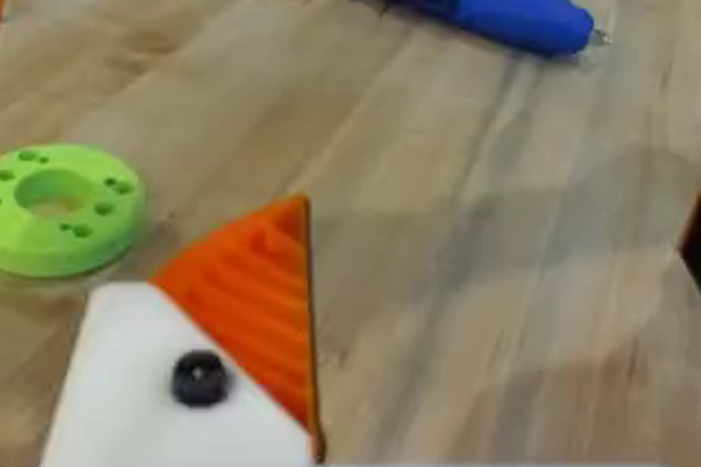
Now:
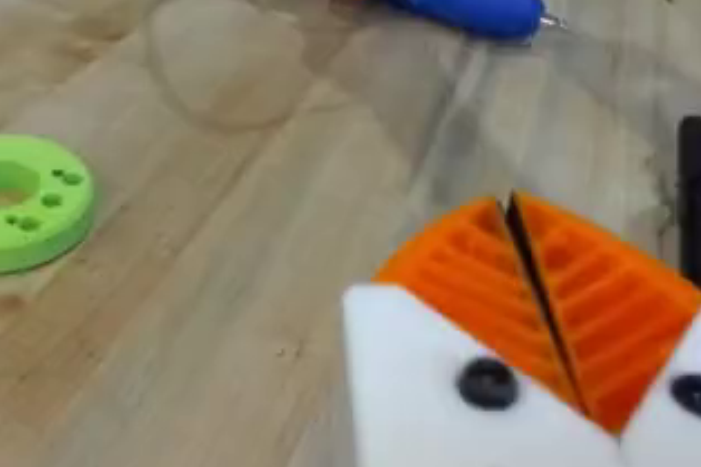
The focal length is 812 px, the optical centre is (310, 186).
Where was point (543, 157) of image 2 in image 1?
[591, 174]
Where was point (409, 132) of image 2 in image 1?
[455, 147]
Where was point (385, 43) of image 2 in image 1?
[432, 58]
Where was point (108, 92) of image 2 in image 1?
[159, 104]
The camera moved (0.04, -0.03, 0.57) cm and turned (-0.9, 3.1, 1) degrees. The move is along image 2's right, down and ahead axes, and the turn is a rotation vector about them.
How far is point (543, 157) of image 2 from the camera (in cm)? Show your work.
Match in image 1: (591, 174)
Lens distortion: small
Without the rotation = (591, 174) rotated by (0.9, -3.1, -1) degrees = (542, 157)
Disparity in x = 542 - 543 = -1 px, too small to triangulate
Depth: about 51.9 cm
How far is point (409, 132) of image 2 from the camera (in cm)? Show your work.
Match in image 1: (455, 147)
Lens distortion: small
Without the rotation = (455, 147) rotated by (0.9, -3.1, -1) degrees = (409, 132)
Disparity in x = 409 - 409 = 0 px, too small to triangulate
Depth: about 51.9 cm
